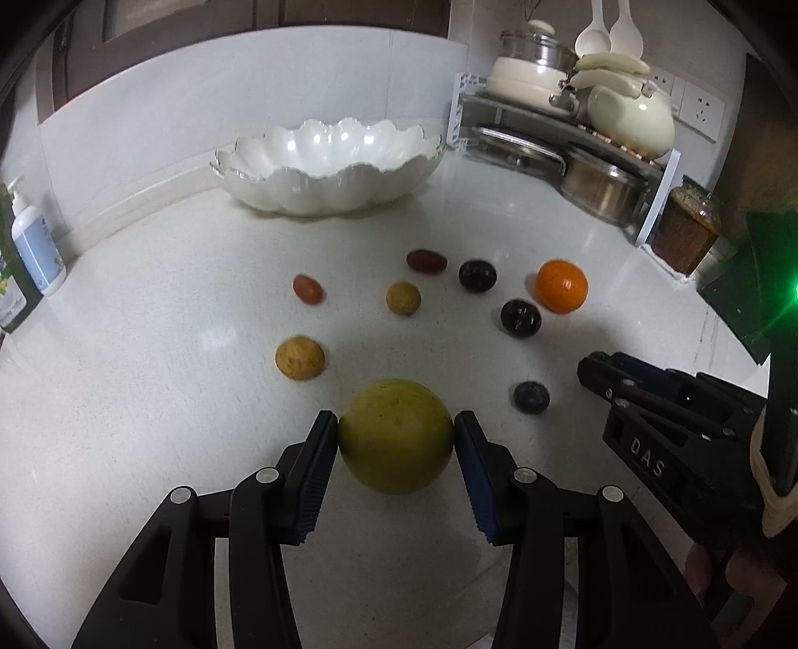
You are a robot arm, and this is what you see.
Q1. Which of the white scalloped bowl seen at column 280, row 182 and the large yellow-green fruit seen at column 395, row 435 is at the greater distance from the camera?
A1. Probably the white scalloped bowl.

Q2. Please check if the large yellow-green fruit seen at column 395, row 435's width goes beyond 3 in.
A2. No.

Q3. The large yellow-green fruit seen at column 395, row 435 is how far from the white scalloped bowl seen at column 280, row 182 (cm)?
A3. roughly 23.0 cm

